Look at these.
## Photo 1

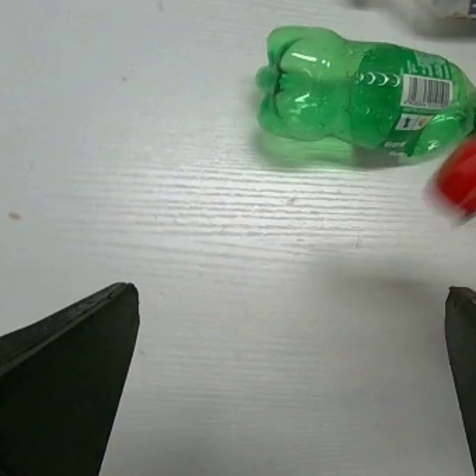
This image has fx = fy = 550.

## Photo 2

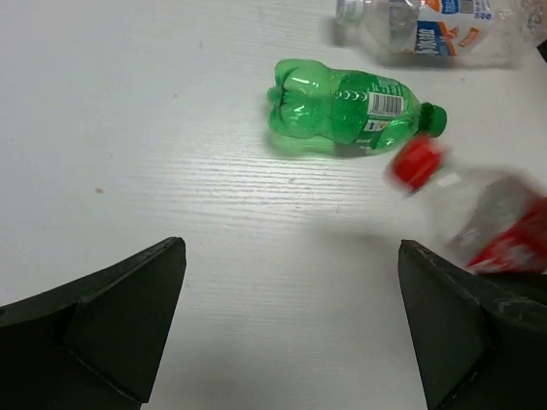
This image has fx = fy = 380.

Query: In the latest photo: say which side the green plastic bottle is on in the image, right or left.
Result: right
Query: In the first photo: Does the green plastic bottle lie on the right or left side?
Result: right
